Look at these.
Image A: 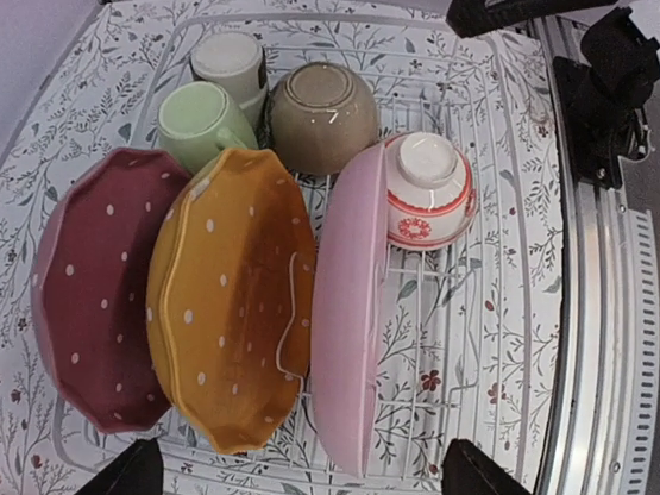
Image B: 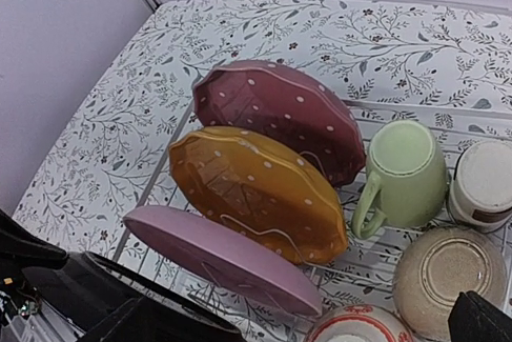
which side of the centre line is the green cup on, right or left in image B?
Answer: right
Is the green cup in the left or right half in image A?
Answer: left
